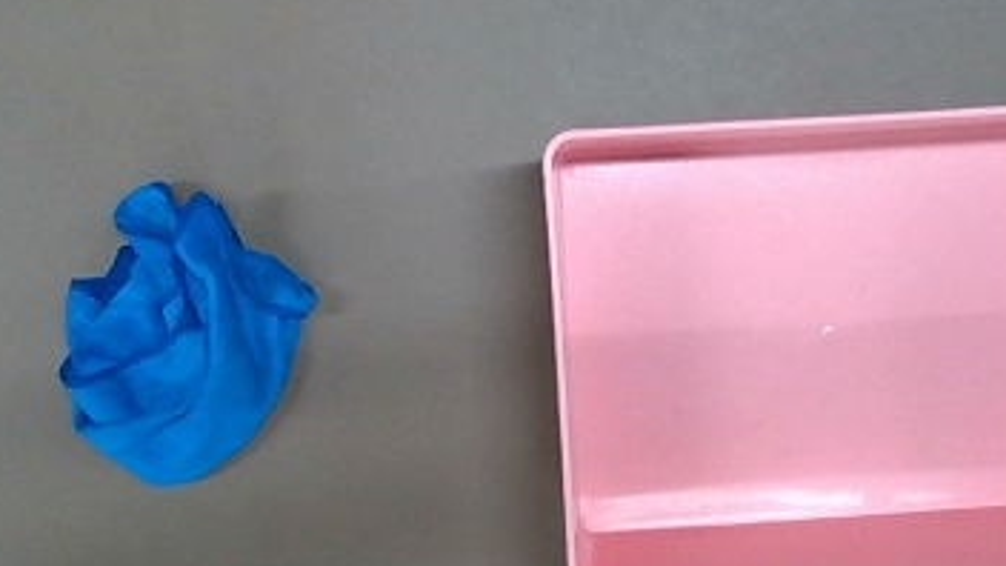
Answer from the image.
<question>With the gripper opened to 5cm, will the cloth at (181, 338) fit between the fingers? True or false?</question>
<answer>False</answer>
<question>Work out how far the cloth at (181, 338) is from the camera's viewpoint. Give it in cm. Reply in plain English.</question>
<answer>Relative to the camera, the cloth at (181, 338) sits at a depth of 58.7cm.</answer>
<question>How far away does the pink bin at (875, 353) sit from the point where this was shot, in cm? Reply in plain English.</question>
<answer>Seen from the camera, the pink bin at (875, 353) lies at a depth of 63.3cm.</answer>
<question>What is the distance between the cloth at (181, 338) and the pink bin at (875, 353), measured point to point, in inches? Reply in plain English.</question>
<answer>The estimated distance from the pink bin at (875, 353) to the cloth at (181, 338) is 15.2in.</answer>
